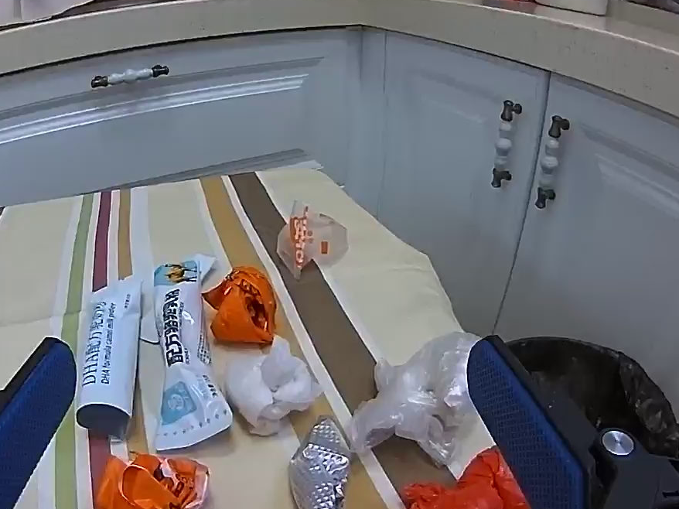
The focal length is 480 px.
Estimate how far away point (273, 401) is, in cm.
21.3
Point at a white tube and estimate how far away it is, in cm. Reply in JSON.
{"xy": [111, 360], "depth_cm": 23.9}
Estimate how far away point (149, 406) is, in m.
0.242
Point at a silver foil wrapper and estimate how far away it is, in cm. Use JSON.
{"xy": [324, 484], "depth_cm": 17.9}
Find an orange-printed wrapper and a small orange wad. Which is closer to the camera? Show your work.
Orange-printed wrapper: pixel (311, 240), depth ≈ 34.7 cm
Small orange wad: pixel (243, 306), depth ≈ 26.9 cm
Depths: 26.9 < 34.7
Answer: small orange wad
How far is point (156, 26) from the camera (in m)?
0.652
